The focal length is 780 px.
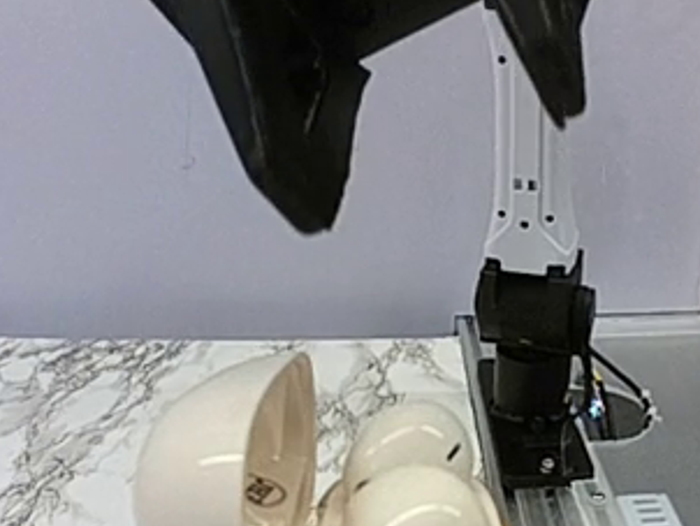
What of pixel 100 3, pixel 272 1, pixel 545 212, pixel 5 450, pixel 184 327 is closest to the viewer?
pixel 272 1

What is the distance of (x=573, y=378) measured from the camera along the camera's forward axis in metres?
0.641

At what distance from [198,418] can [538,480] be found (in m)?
0.497

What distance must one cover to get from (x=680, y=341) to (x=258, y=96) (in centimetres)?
74.2

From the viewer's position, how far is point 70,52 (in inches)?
30.24

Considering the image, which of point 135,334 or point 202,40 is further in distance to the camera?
point 135,334

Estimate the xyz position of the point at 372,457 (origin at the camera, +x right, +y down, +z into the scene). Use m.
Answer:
(0.002, 0.023, 0.089)

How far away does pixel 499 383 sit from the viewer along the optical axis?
0.608 metres

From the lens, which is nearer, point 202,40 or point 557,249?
point 202,40

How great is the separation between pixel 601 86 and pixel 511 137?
0.294 meters

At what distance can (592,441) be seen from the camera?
0.591 metres

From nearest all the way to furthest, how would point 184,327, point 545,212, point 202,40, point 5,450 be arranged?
point 202,40
point 545,212
point 5,450
point 184,327

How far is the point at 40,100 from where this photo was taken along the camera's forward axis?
787mm

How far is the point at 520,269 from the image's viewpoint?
21.13 inches

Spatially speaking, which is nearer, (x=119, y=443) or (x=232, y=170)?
(x=119, y=443)

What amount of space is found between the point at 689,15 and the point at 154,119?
1.840 feet

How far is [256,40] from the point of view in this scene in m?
0.114

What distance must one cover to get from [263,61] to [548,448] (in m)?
0.505

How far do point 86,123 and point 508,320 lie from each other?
1.631 feet

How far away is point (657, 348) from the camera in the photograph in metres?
0.739

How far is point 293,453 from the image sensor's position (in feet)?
0.295

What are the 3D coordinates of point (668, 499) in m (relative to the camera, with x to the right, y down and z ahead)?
(0.224, 0.170, 0.506)

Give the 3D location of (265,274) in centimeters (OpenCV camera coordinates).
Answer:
(-9.0, 1.2, 83.0)
